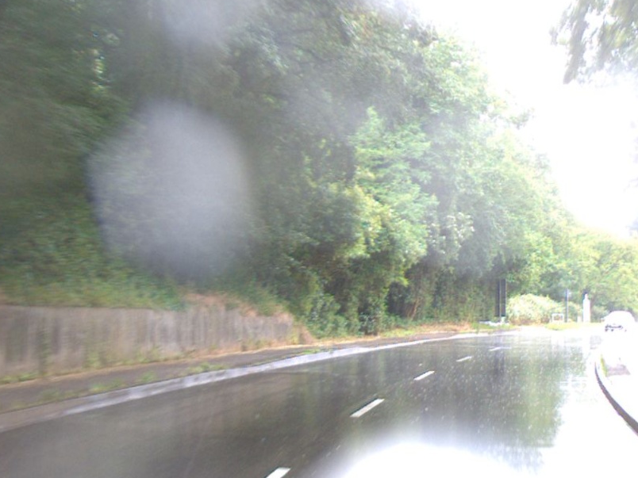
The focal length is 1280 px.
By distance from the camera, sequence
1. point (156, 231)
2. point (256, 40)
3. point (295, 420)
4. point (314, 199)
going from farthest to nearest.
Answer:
1. point (295, 420)
2. point (314, 199)
3. point (156, 231)
4. point (256, 40)

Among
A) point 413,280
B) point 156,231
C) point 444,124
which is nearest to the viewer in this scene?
point 156,231

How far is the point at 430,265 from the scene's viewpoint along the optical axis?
61.8m

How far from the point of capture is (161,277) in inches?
1269

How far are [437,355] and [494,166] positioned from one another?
1015cm

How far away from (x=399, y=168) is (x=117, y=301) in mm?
32798

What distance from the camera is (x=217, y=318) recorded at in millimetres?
32924

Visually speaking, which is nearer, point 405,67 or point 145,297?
point 145,297

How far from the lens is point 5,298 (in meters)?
20.8

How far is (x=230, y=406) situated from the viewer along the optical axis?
111 ft

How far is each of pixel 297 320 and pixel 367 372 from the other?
13.7m

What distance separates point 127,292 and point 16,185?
5.58m

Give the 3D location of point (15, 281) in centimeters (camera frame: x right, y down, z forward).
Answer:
(-497, 67, 2175)

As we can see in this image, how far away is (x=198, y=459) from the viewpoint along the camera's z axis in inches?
1306

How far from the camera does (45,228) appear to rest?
2239cm

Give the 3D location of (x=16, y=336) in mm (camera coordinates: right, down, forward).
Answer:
(-4786, 1497, 20914)

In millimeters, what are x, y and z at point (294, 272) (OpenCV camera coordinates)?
(-792, 1065, 43286)

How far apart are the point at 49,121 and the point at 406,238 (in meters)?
34.2

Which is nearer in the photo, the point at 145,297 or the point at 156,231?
the point at 145,297

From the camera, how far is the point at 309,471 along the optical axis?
38.5 feet

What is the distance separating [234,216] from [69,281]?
6317 millimetres

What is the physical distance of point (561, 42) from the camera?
12.6m
